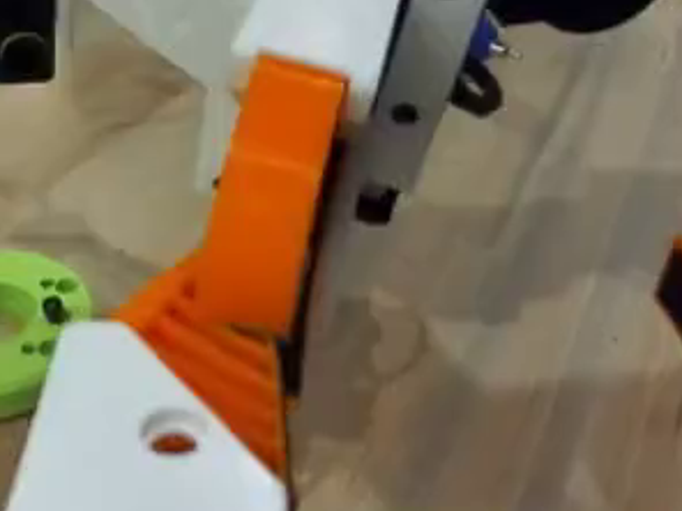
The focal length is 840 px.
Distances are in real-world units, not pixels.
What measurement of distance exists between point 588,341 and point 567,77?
0.297m

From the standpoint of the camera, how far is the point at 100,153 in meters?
0.486

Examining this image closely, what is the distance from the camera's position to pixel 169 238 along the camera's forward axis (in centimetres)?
43.6

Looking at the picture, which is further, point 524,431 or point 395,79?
point 524,431

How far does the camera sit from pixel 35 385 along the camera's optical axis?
327mm

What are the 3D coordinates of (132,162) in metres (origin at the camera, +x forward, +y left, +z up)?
(0.484, 0.123, 0.055)

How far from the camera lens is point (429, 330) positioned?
1.365ft

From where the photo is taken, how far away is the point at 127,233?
434 millimetres

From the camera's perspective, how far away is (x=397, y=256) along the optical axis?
0.455 meters

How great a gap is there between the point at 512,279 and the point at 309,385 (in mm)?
141

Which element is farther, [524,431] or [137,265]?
[137,265]

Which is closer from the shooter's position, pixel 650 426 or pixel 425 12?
pixel 425 12

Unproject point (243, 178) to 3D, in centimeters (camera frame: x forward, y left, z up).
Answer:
(15.4, 1.8, 1.4)

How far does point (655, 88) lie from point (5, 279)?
516 millimetres

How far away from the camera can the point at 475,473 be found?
0.357 meters

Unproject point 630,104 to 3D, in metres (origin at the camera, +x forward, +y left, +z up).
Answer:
(0.641, -0.215, 0.113)

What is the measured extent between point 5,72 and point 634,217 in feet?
1.225

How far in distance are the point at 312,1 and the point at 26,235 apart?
0.926 feet

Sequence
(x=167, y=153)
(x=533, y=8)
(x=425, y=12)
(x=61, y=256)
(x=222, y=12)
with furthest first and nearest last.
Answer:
(x=167, y=153), (x=61, y=256), (x=533, y=8), (x=222, y=12), (x=425, y=12)

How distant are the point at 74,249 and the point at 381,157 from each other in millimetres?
228

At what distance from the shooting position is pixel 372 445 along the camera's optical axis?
357 millimetres

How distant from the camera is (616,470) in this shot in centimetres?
37.1

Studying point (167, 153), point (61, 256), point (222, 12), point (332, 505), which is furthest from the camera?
point (167, 153)
